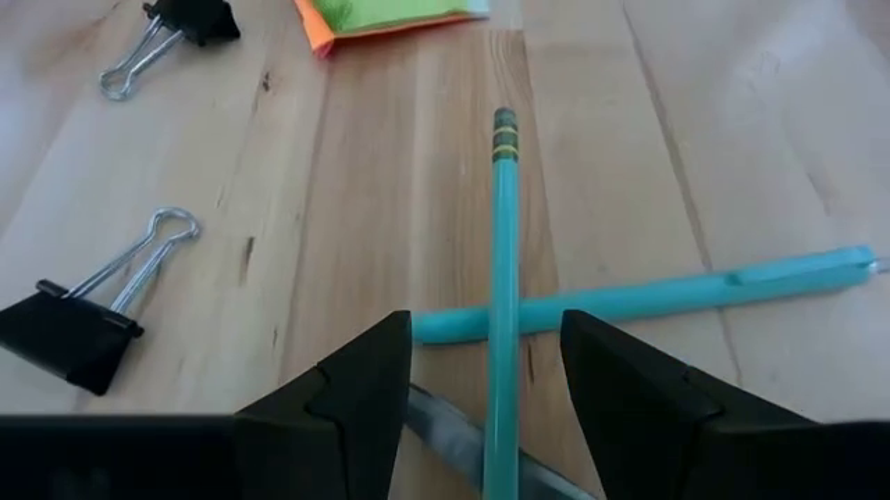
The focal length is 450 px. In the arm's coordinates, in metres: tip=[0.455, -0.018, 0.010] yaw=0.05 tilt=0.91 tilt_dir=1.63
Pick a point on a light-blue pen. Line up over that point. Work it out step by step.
Light-blue pen: at (654, 297)
Going straight down, the gripper lands at: (487, 347)
Offset right in the image ≈ 0.047 m
Offset up in the image ≈ 0.013 m
Image right, in the arm's axes = (cos(yaw), sin(yaw)) = (cos(0.05), sin(0.05)) = (0.999, 0.050)
Image up, in the arm's axes = (-sin(yaw), cos(yaw)) = (-0.050, 0.999)
Move = offset right * image right + offset up * image up = 0.047 * (0.999, 0.050) + 0.013 * (-0.050, 0.999) = (0.046, 0.015) m
Target = tip + move = (0.455, -0.018) + (0.046, 0.015) = (0.501, -0.003) m
Length of the move = sqrt(0.046^2 + 0.015^2) = 0.048 m
Lined up to begin with (within 0.02 m)? 0.048 >= 0.02, so no
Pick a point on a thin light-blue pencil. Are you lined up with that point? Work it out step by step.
Thin light-blue pencil: at (501, 293)
Going straight down, the gripper lands at: (487, 347)
Offset right in the image ≈ 0.005 m
Offset up in the image ≈ 0.015 m
Image right, in the arm's axes = (cos(yaw), sin(yaw)) = (cos(0.05), sin(0.05)) = (0.999, 0.050)
Image up, in the arm's axes = (-sin(yaw), cos(yaw)) = (-0.050, 0.999)
Move = offset right * image right + offset up * image up = 0.005 * (0.999, 0.050) + 0.015 * (-0.050, 0.999) = (0.004, 0.015) m
Target = tip + move = (0.455, -0.018) + (0.004, 0.015) = (0.459, -0.003) m
Length of the move = sqrt(0.004^2 + 0.015^2) = 0.016 m
Lined up (within 0.02 m)? 0.016 < 0.02, so yes
